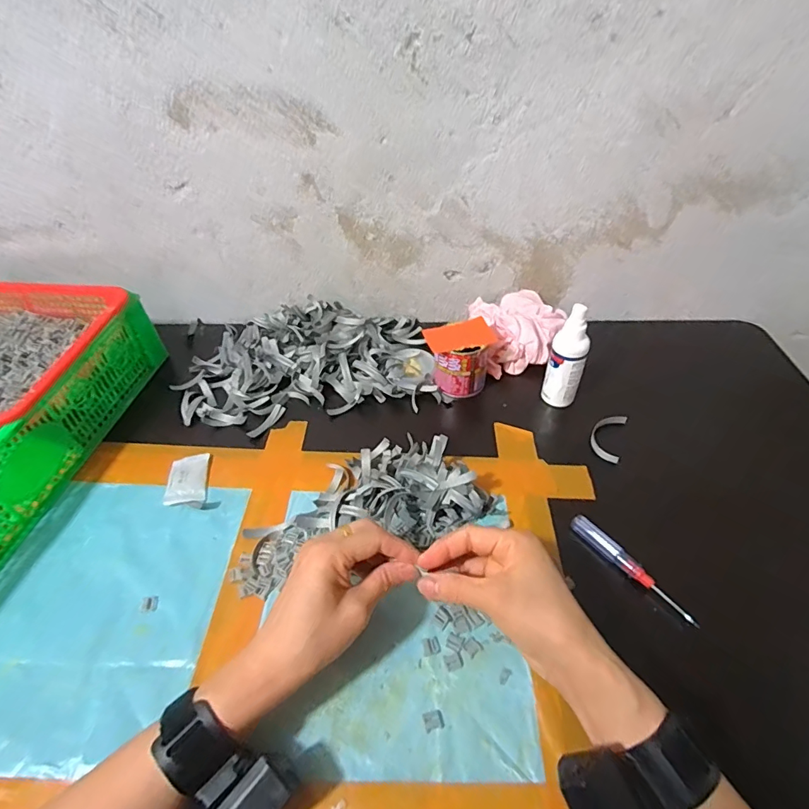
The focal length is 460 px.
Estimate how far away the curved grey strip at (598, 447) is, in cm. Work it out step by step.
Edges: (617, 415), (608, 463)
Physical size across the view ≈ 5.5 cm
Size in pixels = √((617 - 608)² + (463 - 415)²) = 49 px
Depth = focal length · physical size / size in pixels = 460 · 5.5 / 49 = 51.6 cm
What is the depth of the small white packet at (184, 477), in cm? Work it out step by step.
Edges: (197, 454), (197, 508)
Physical size across the view ≈ 5.8 cm
Size in pixels = 508 - 454 = 54 px
Depth = focal length · physical size / size in pixels = 460 · 5.8 / 54 = 49.4 cm
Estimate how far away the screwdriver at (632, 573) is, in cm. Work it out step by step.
Edges: (572, 518), (698, 627)
Physical size across the view ≈ 14.8 cm
Size in pixels = √((698 - 572)² + (627 - 518)²) = 167 px
Depth = focal length · physical size / size in pixels = 460 · 14.8 / 167 = 40.8 cm
